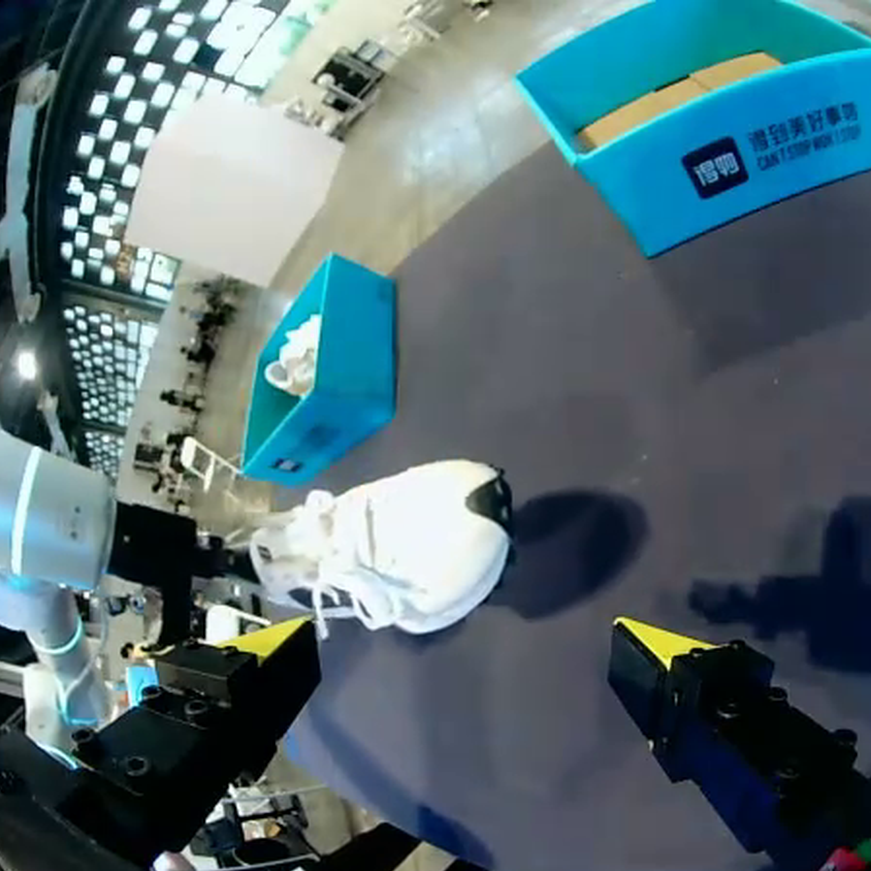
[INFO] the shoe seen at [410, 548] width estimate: 9.5 centimeters
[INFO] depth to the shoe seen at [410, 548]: 22.7 centimeters
